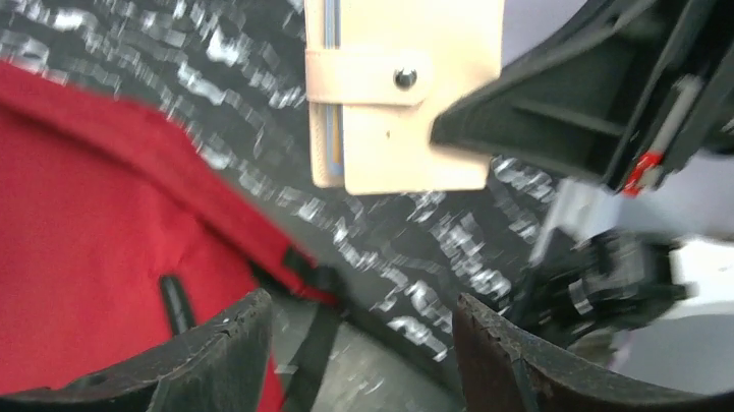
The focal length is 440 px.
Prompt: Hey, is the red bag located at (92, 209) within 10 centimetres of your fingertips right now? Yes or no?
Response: no

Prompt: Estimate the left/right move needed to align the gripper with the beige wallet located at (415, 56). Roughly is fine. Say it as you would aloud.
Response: right: two centimetres

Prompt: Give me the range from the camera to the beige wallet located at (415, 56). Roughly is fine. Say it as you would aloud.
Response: eighteen centimetres

